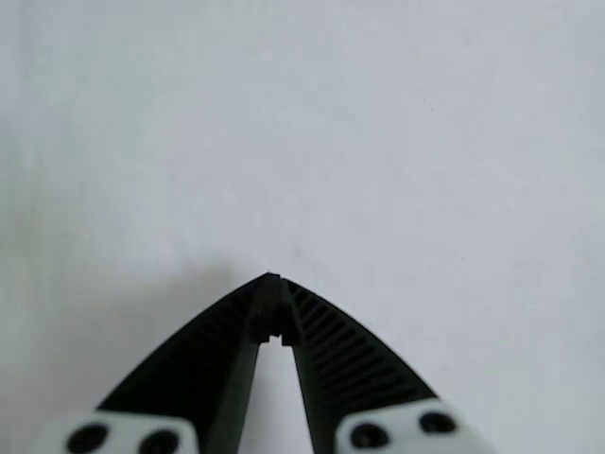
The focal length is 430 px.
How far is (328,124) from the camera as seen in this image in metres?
0.16

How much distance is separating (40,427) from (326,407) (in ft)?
0.38

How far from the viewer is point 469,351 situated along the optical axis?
0.452ft

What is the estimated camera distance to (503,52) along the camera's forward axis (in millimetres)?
161

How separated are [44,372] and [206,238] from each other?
7.2cm

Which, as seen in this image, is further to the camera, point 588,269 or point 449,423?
point 588,269

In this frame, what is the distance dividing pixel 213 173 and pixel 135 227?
0.113ft

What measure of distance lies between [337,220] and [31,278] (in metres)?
0.11

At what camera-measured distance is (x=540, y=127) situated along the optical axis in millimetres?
153

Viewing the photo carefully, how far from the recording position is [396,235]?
14.8cm

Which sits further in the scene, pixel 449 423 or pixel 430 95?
pixel 430 95

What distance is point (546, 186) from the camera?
0.15 meters

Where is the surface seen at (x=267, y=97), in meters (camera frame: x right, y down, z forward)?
(-0.013, -0.050, 0.164)

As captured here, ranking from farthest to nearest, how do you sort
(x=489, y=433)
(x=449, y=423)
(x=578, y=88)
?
(x=578, y=88) > (x=489, y=433) > (x=449, y=423)

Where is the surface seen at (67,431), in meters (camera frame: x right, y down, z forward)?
(-0.039, 0.034, 0.071)

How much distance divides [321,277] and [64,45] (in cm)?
14.3

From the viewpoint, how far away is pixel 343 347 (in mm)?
101

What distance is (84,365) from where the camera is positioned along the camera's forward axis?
0.15 metres

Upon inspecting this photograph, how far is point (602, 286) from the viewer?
0.14 metres

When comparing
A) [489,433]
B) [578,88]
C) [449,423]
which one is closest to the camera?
[449,423]

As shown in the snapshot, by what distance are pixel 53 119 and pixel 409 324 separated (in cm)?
15.6

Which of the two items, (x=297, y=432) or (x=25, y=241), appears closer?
(x=297, y=432)

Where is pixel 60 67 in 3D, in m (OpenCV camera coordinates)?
(-0.099, -0.065, 0.175)
